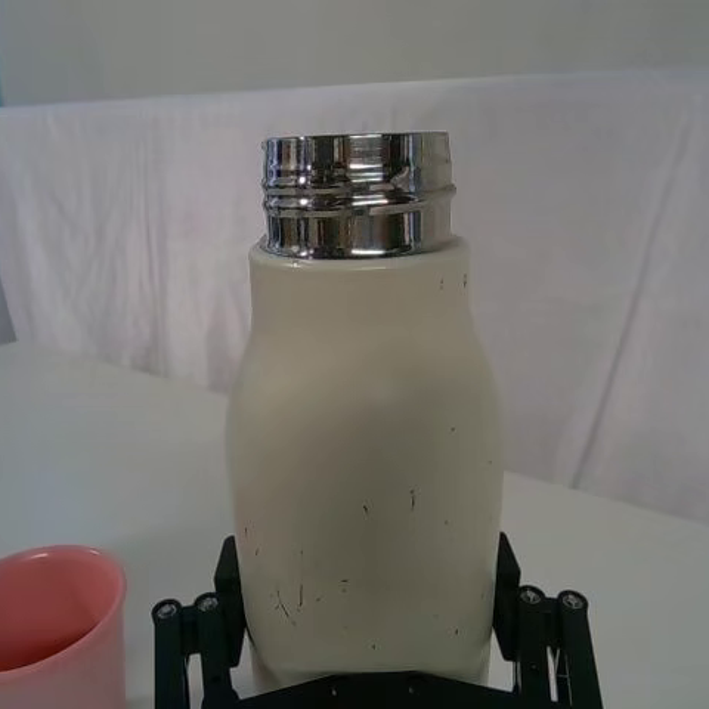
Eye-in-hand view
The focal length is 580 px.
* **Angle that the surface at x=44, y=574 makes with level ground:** 81°
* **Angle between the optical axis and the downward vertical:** 73°
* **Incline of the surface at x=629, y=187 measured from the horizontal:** 89°
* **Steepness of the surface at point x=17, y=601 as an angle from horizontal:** 80°
